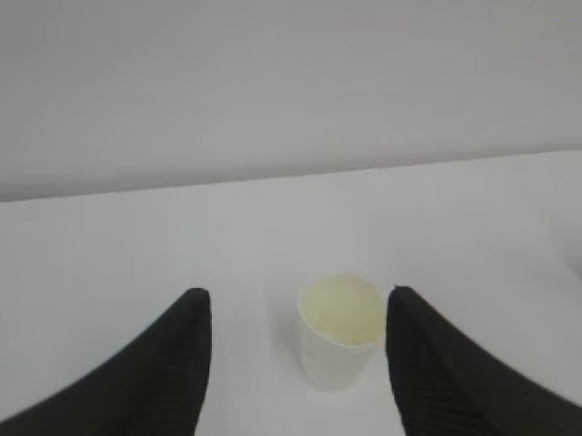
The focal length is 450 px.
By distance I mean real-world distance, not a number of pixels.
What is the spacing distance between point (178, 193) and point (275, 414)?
0.950 ft

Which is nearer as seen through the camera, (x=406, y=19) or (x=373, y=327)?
(x=373, y=327)

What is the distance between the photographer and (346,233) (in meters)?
0.51

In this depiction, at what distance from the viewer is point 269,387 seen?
368mm

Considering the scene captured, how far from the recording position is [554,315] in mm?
443

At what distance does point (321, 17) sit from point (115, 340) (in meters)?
0.37

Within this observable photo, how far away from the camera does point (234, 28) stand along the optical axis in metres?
0.45

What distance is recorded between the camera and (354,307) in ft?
1.20

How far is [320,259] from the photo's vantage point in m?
0.48

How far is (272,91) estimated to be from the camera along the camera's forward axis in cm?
51.7

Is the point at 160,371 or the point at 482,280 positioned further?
the point at 482,280

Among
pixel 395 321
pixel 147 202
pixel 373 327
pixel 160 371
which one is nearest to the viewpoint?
pixel 160 371

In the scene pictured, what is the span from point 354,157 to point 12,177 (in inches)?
16.82

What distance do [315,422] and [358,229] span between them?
0.742 feet

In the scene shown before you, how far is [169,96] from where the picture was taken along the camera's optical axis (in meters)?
0.50

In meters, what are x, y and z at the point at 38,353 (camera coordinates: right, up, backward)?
(-0.210, -0.126, -0.376)

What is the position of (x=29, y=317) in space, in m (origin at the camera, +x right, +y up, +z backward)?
(-0.233, -0.102, -0.402)

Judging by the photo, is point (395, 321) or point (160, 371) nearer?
point (160, 371)

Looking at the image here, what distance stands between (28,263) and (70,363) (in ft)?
0.43

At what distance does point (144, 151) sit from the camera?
1.786 ft

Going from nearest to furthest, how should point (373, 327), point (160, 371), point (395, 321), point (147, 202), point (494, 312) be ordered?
point (160, 371), point (395, 321), point (373, 327), point (494, 312), point (147, 202)

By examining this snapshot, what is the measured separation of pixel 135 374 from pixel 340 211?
18.47 inches

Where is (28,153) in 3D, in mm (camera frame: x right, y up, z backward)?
(-300, 56, -517)
